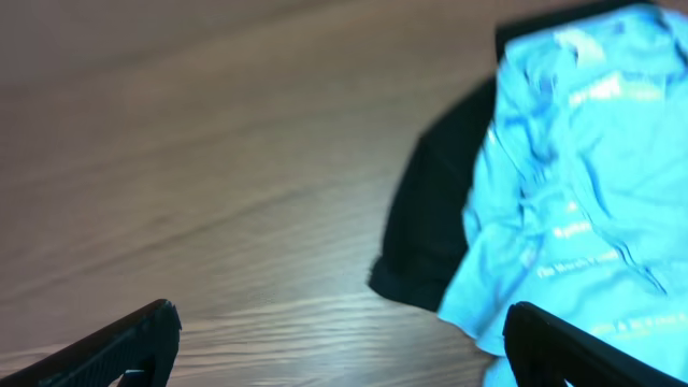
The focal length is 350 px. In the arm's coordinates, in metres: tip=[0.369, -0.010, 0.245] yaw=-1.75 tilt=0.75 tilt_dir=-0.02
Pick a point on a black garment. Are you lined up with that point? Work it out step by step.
Black garment: pixel (424, 242)
Spot straight below the gripper: (379, 309)
Gap right in the image ~ 0.045 m
Gap up in the image ~ 0.063 m
Image right, in the arm's axes = (cos(yaw), sin(yaw)) = (cos(-1.75), sin(-1.75)) = (-0.178, -0.984)
Image up, in the arm's axes = (-sin(yaw), cos(yaw)) = (0.984, -0.178)
Move = gap right * image right + gap up * image up = 0.045 * (-0.178, -0.984) + 0.063 * (0.984, -0.178) = (0.054, -0.055) m
Goal = tip + move = (0.369, -0.010) + (0.054, -0.055) = (0.423, -0.065) m
Distance to move = sqrt(0.054**2 + (-0.055)**2) = 0.077 m
Lined up (within 0.02 m)? 0.077 >= 0.02, so no
